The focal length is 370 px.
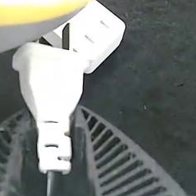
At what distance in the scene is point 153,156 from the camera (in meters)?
0.20

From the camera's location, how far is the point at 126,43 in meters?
0.21

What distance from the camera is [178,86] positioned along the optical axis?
8.21 inches

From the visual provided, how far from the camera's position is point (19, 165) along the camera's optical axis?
98 mm

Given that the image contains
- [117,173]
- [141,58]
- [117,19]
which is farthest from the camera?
[141,58]

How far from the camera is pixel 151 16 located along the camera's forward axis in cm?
21.9

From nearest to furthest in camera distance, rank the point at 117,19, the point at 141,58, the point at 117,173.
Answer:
the point at 117,173
the point at 117,19
the point at 141,58

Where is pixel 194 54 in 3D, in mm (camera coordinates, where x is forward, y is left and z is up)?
(216, -56, 25)

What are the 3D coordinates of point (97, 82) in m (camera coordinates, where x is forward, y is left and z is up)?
(0.202, 0.000, 0.008)

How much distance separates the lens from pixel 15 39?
0.341 ft

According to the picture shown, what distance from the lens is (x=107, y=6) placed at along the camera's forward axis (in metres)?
0.22

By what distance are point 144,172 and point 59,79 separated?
0.04m

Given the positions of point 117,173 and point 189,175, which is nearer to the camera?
point 117,173

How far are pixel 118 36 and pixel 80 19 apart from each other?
2.1 cm

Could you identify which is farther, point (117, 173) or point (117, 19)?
point (117, 19)

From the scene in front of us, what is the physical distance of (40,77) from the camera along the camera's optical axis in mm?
124

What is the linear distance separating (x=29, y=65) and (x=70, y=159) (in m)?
0.04

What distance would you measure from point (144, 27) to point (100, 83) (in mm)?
44

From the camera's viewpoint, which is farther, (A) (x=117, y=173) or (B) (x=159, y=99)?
(B) (x=159, y=99)

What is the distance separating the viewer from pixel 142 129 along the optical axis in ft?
0.65

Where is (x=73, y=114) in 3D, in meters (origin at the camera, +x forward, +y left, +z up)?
(0.123, 0.008, -0.005)
